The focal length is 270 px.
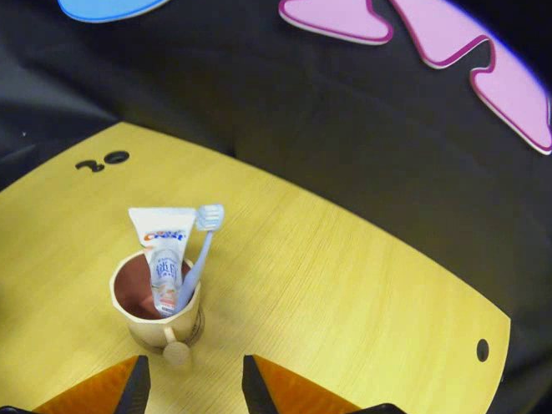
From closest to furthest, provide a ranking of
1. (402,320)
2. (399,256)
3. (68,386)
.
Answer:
(68,386), (402,320), (399,256)

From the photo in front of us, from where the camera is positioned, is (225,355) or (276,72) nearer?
(225,355)

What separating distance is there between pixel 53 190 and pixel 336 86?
51.4 cm

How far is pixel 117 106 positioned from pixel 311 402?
68.8 centimetres

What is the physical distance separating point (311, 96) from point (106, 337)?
0.426 m

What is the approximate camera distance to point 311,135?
387mm

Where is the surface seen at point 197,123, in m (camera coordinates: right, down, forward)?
(-0.136, -0.184, 0.471)

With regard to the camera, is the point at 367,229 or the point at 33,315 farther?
the point at 367,229

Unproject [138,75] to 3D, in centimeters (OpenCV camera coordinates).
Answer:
(-22.9, -29.7, 40.3)

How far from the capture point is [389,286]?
0.382m

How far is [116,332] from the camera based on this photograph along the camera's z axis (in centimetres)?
23.2

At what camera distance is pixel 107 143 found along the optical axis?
521 mm

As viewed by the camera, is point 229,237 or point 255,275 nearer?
point 255,275

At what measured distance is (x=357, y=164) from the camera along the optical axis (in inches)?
15.29

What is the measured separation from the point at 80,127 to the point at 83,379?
0.685 metres

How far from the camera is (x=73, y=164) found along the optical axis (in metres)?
0.444

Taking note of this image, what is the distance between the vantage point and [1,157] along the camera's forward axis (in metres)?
0.480

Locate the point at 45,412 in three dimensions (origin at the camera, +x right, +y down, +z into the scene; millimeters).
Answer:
(-77, 86, 40)

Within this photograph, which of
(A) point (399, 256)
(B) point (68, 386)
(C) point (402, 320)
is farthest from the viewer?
(A) point (399, 256)

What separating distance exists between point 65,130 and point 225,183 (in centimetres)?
51.0

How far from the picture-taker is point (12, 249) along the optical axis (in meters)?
0.260

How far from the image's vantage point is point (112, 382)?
0.078 meters

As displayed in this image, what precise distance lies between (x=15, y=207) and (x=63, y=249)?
0.191 metres
